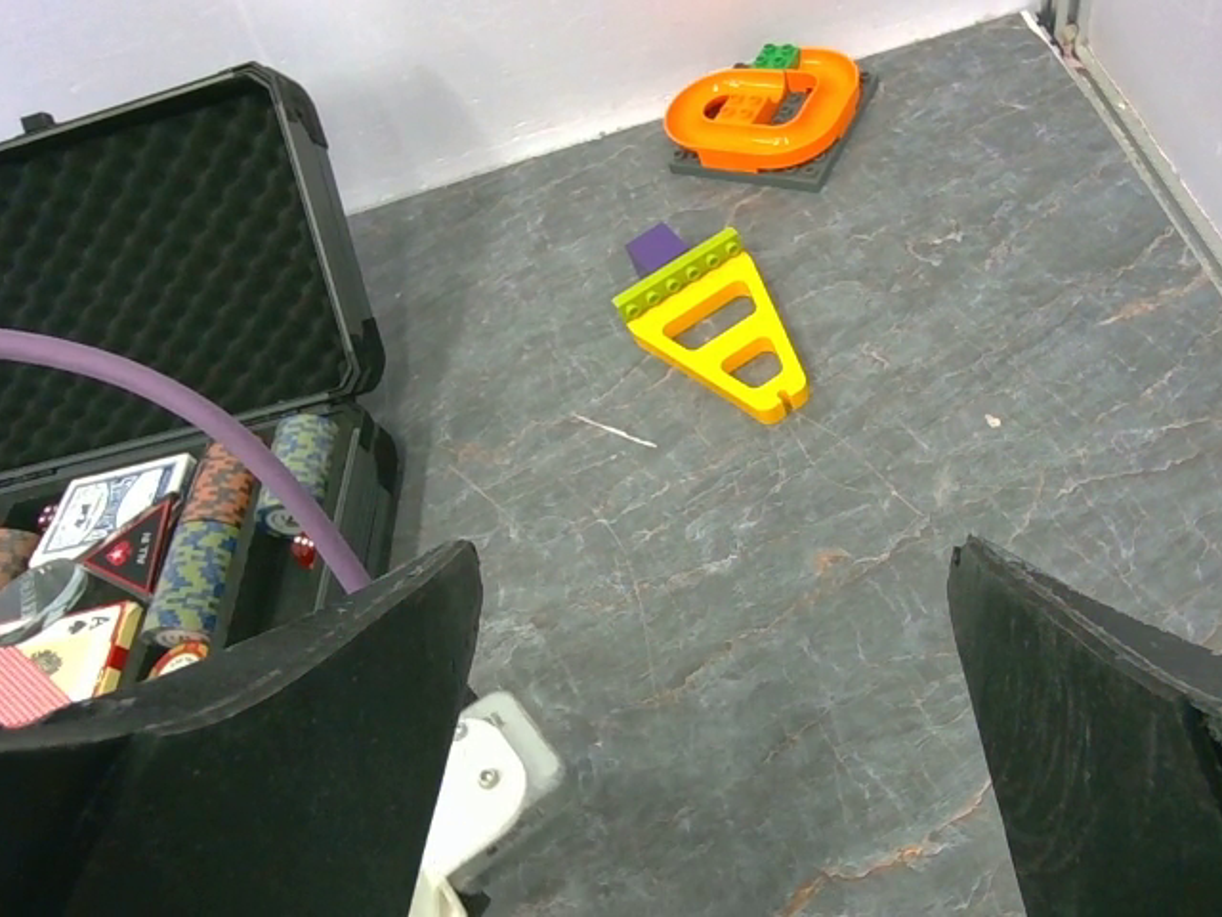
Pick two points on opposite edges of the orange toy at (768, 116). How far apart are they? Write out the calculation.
Real size ≈ 14.5 cm
Edges: (672, 141), (861, 92)
Size in the image = sqrt((861 - 672)^2 + (141 - 92)^2) = 195 px
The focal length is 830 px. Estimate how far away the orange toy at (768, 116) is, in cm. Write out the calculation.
Distance from the camera = focal length * real size / size in the image = 830 * 14.5 / 195 = 61.7 cm
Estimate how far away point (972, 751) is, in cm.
37.9
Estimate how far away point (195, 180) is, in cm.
52.3
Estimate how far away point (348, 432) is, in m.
0.51
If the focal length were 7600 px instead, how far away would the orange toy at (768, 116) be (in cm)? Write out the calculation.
Distance from the camera = focal length * real size / size in the image = 7600 * 14.5 / 195 = 565.1 cm
